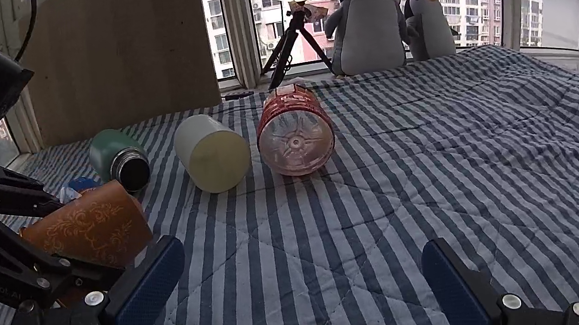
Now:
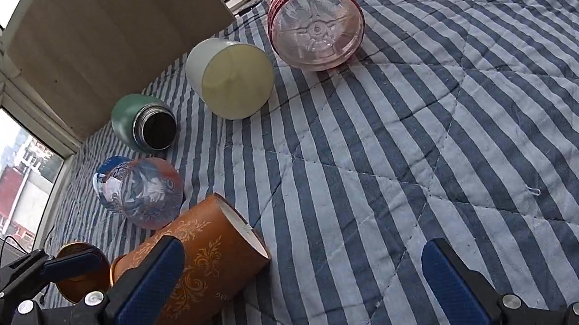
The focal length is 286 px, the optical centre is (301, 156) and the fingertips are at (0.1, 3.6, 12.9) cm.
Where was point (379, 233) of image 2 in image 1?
[310, 305]
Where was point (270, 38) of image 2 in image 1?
[256, 136]
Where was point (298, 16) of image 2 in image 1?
[285, 127]
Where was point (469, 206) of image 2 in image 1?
[383, 296]
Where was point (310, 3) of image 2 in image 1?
[298, 120]
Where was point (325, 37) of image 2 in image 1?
[299, 150]
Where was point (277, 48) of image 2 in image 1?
[260, 148]
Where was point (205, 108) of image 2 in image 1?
[178, 171]
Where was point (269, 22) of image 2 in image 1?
[258, 122]
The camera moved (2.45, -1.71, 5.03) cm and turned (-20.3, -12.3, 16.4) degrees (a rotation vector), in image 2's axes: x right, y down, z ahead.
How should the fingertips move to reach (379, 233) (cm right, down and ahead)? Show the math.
In image 1: (310, 305)
Lens distortion: too large to triangulate
Depth ~ 15.2 cm
Right of the camera ~ 4.4 cm
Down from the camera ~ 4.3 cm
From the fingertips = (right, down, depth) - fingertips = (4.4, 4.3, 15.2) - (0.1, 3.6, 12.9) = (4.3, 0.7, 2.3) cm
Between the fingers? no
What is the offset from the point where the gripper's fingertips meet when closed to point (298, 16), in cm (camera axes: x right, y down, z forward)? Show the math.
In image 1: (285, 127)
Lens distortion: large, but it has little effect on this depth
Corrected for the turn = (285, 127) rotated by (20.3, 12.3, -16.4) degrees = (324, 14)
Parallax in x = 324 - 298 = 26 px
Pixels from centre = 324 - 301 = 23 px
Depth = (focal length * move right - pixels from centre * move ahead) / parallax = (286 * 2.45 - 23 * 5.03) / 26 = (700.7 - 115.69) / 26 = 585.01 / 26 = 22.5 cm
Right of the camera ~ -0.3 cm
Down from the camera ~ -12.0 cm
From the fingertips = (right, down, depth) - fingertips = (-0.3, -12.0, 22.5) - (0.1, 3.6, 12.9) = (-0.4, -15.6, 9.6) cm
Between the fingers? no
